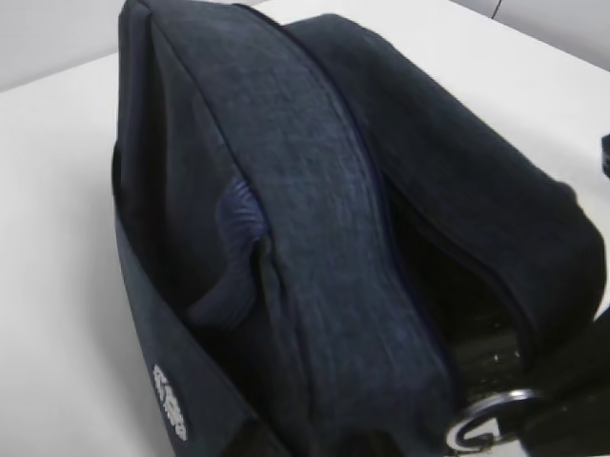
<question>If I'm looking through this camera, how far away is pixel (510, 132)? Answer in millimetres. No need to be exact.</question>
<answer>Approximately 511 mm</answer>
<question>From where this photo was taken, how far away is pixel (4, 215)? Answer in millimetres. No need to be exact.</question>
<answer>Approximately 334 mm</answer>
<question>What is the distance between the camera and pixel (88, 419)? Answer in millimetres. No need to be exact.</question>
<answer>Approximately 250 mm</answer>
<question>What depth would a depth sensor at the camera report for pixel (105, 77)? Answer in millimetres. No need to be exact.</question>
<answer>Approximately 471 mm</answer>
<question>How much distance separates the camera from pixel (578, 57)? Answer in millimetres. No need to be exact.</question>
<answer>Approximately 683 mm</answer>
<question>200 mm: is pixel (22, 179) farther than that from the camera? Write 1 for yes and 0 for no.</question>
<answer>1</answer>
